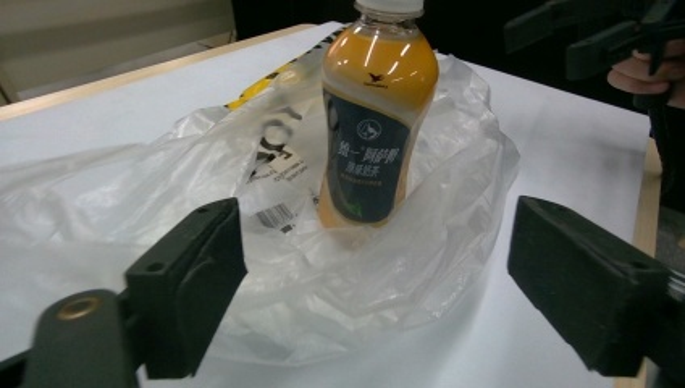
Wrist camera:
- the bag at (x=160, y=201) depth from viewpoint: 26.3 cm
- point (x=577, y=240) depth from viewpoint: 7.3 cm
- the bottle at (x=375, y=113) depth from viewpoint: 17.4 cm
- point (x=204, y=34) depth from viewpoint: 164.6 cm
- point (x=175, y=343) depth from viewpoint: 6.4 cm
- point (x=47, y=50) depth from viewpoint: 122.6 cm
